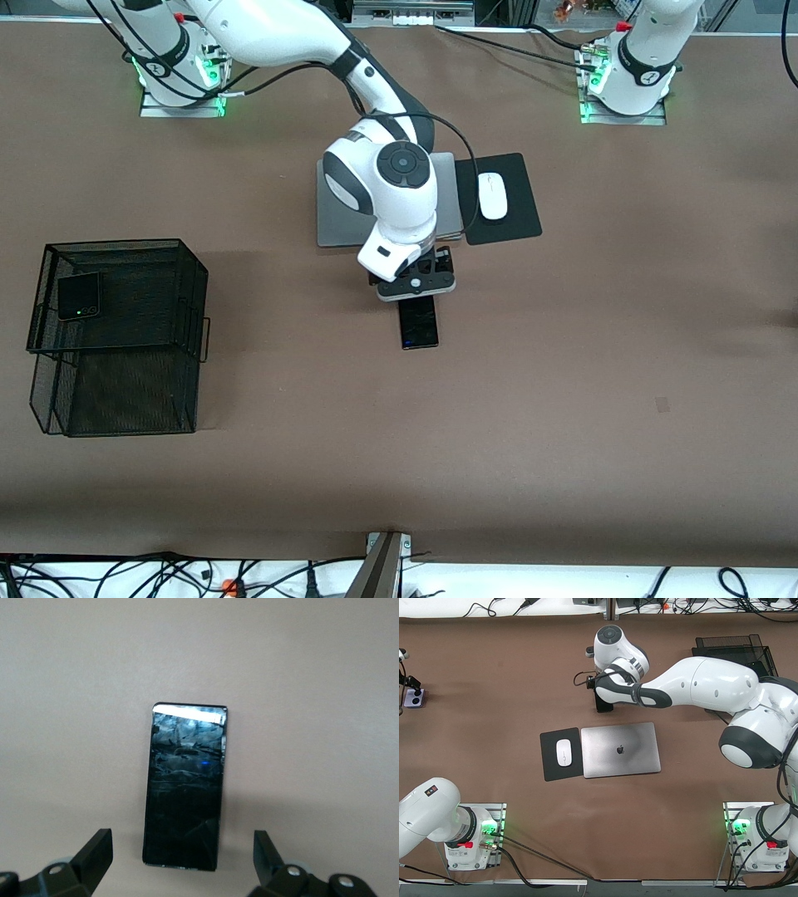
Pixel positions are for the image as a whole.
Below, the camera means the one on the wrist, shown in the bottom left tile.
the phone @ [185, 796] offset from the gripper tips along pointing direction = 0.06 meters
